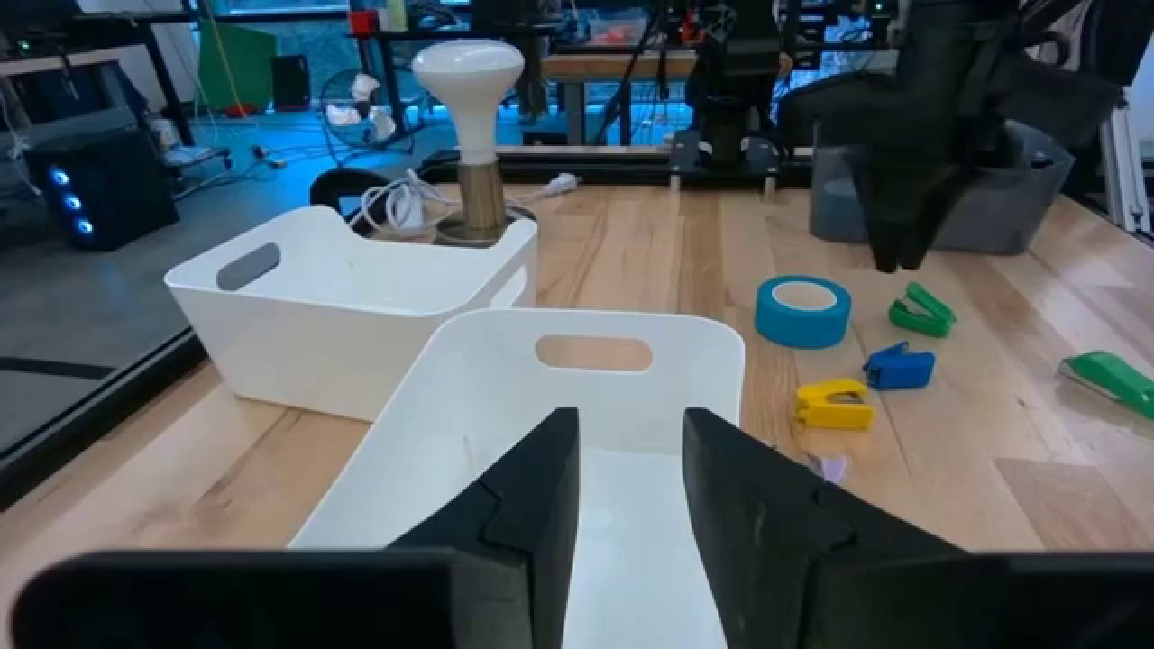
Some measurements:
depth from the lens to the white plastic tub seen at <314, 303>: 29.3 cm
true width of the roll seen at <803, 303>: 5.9 cm
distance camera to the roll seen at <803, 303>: 39.4 cm
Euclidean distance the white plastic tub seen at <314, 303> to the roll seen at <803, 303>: 30.1 cm
